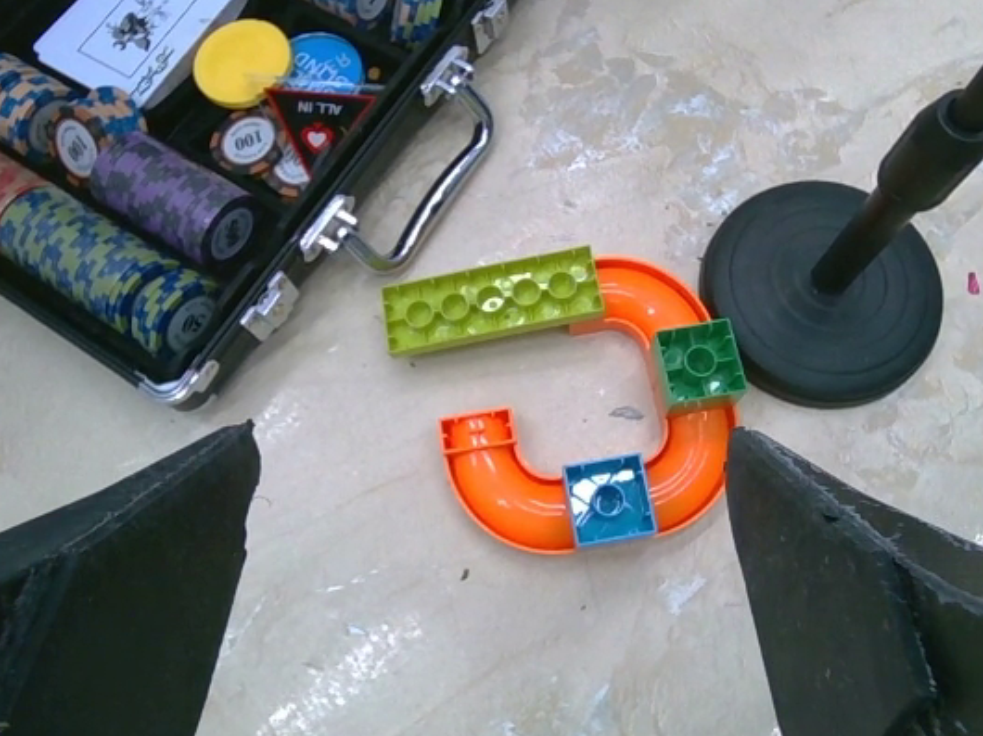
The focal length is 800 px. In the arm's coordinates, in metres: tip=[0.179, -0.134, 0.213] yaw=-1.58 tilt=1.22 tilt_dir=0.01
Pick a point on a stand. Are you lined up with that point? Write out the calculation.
Stand: pixel (818, 267)
Spot straight below the gripper: (531, 545)
Gap right in the picture ≈ 0.127 m
Gap up in the picture ≈ 0.116 m
Picture right, in the arm's axes = (cos(yaw), sin(yaw)) = (cos(-1.58), sin(-1.58)) = (-0.009, -1.000)
Picture up, in the arm's axes = (-sin(yaw), cos(yaw)) = (1.000, -0.009)
Move = gap right × picture right + gap up × picture up = 0.127 × (-0.009, -1.000) + 0.116 × (1.000, -0.009) = (0.115, -0.128) m
New position = tip + move = (0.179, -0.134) + (0.115, -0.128) = (0.294, -0.262) m
Distance to move = √(0.115² + (-0.128)²) = 0.172 m
Lined up (within 0.02 m)? 0.172 ≥ 0.02, so no
